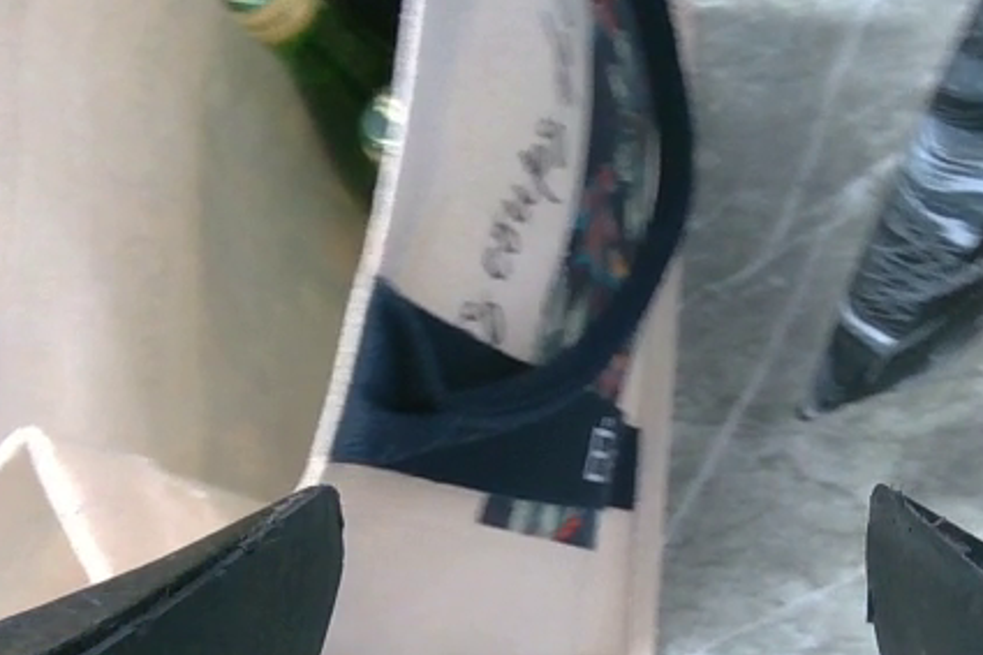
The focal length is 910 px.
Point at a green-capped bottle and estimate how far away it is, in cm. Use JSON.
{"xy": [338, 61], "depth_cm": 32.6}
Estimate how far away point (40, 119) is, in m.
0.266
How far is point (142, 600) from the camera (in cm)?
9.5
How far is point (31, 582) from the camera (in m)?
0.208
